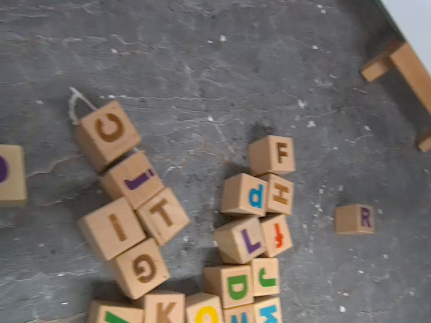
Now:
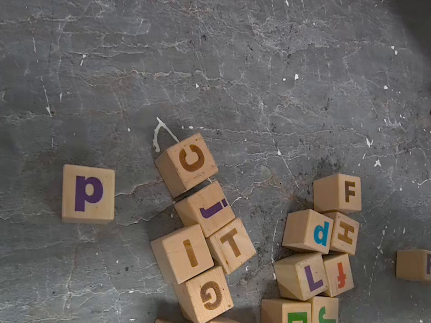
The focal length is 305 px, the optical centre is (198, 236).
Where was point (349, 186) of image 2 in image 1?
[280, 147]
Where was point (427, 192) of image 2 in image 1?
[361, 149]
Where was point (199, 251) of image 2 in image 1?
[127, 225]
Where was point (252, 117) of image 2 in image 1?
[178, 82]
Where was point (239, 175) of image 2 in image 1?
[169, 144]
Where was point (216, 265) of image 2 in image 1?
[148, 237]
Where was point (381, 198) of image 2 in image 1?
[317, 158]
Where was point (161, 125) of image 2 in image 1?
[76, 95]
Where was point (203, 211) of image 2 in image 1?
[128, 182]
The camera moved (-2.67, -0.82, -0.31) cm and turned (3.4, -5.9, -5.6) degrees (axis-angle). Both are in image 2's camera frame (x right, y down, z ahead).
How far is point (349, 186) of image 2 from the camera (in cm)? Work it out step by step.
Same point in image 1: (280, 147)
Lens distortion: small, but non-square pixels can throw off triangulation
Depth ~ 27.4 cm
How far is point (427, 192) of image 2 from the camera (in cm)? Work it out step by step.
Same point in image 1: (361, 149)
Lens distortion: small, but non-square pixels can throw off triangulation
Depth ~ 37.7 cm
